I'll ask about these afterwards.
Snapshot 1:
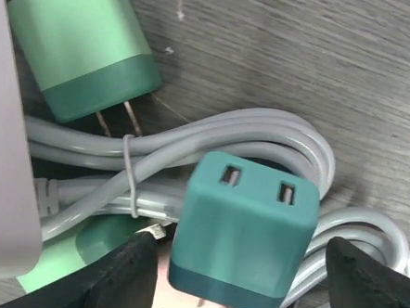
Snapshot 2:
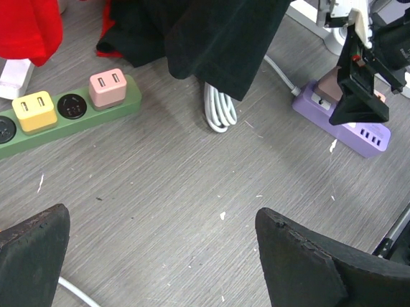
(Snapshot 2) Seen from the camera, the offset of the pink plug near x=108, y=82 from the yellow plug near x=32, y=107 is 7.7cm to the right, 3.5cm up and 2.7cm forward.
